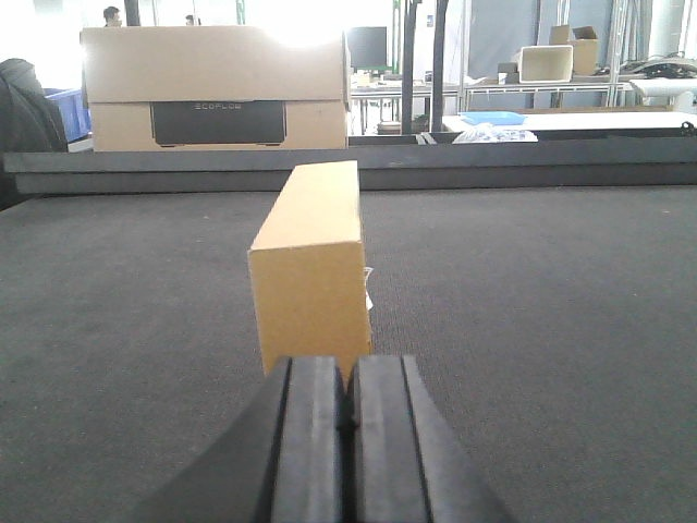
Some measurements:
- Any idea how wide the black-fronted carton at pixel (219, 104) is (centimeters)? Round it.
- approx. 21 centimeters
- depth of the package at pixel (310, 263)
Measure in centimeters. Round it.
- approx. 25 centimeters
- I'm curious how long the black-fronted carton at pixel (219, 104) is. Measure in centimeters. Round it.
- approx. 48 centimeters
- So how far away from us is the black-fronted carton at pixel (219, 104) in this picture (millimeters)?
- approx. 1001 millimeters
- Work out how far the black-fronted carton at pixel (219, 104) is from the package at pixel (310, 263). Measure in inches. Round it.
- approx. 32 inches
